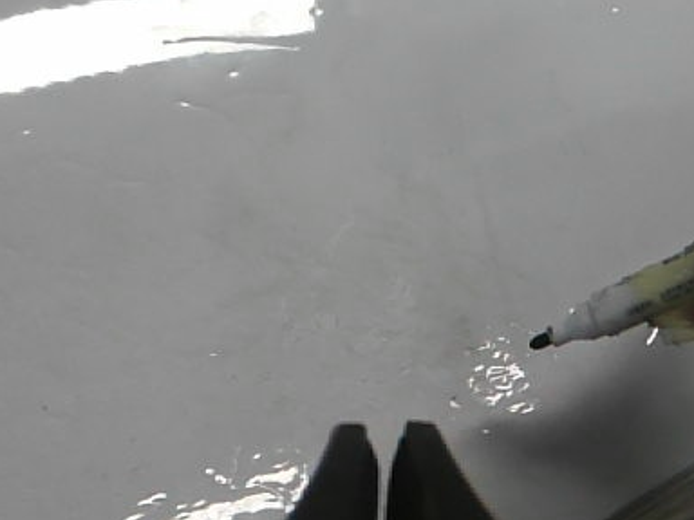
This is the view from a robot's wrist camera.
### please estimate depth for pixel (431,439)
a) 0.318 metres b) 0.105 metres c) 0.060 metres d) 0.183 metres
b)

### What's the z-distance of pixel (528,376) from the camera?
a) 1.456 metres b) 0.346 metres c) 0.710 metres
b)

### What's the spatial distance between pixel (651,338) and pixel (94,396)?
a) 0.231 metres b) 0.466 metres
a)

### What's the depth to pixel (167,403)?
a) 0.162 metres b) 0.284 metres
b)

### How long would a straight line from pixel (342,354) to pixel (528,376) be?
a) 0.080 metres b) 0.114 metres
a)

### Compute the depth of pixel (349,27) in camera coordinates.
a) 0.049 metres b) 0.093 metres c) 0.179 metres d) 0.343 metres
d)

### I'm wondering how far pixel (349,27) is from pixel (431,439).
a) 0.263 metres b) 0.160 metres c) 0.431 metres d) 0.707 metres
a)

